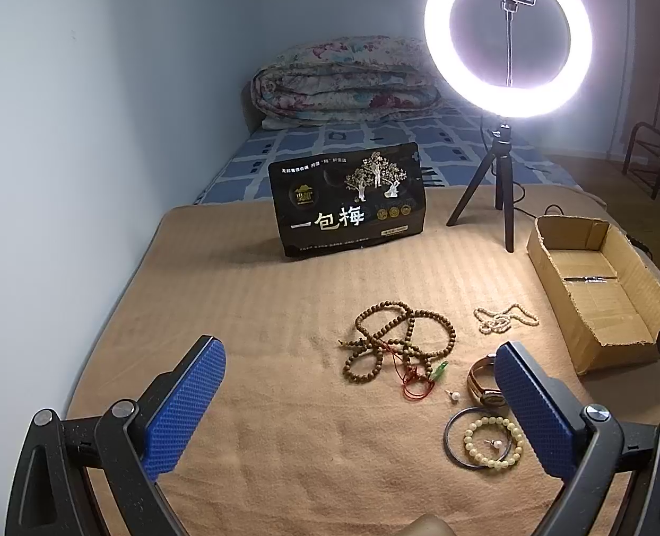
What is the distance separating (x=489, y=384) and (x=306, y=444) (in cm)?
20.1

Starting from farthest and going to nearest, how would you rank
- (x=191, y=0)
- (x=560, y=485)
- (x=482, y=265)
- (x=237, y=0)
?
(x=237, y=0) → (x=191, y=0) → (x=482, y=265) → (x=560, y=485)

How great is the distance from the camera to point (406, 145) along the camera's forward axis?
46.4cm

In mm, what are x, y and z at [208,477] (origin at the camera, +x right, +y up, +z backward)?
(-125, -211, -262)

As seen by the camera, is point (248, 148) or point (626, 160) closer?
point (248, 148)

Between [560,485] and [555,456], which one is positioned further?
[560,485]

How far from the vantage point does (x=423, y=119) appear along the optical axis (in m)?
1.12

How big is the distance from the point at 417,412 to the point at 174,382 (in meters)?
0.28

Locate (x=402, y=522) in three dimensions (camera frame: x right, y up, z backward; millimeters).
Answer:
(57, -224, -216)

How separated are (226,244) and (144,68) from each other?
0.42 meters

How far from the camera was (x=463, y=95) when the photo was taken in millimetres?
381

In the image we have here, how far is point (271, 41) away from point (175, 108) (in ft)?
3.04

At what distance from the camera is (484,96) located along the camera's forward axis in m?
0.38

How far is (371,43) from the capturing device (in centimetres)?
96.9

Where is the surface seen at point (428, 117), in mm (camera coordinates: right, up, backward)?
(376, 581, -1132)

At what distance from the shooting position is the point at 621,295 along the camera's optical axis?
1.146 feet

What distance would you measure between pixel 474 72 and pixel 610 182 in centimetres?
166.5

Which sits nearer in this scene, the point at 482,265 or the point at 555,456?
the point at 555,456

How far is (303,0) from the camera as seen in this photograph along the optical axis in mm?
1129

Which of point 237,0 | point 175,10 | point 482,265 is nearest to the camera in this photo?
point 482,265

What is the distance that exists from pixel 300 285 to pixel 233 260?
0.14 metres

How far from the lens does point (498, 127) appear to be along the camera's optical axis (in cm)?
42.0

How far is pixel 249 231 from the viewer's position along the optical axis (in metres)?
0.58
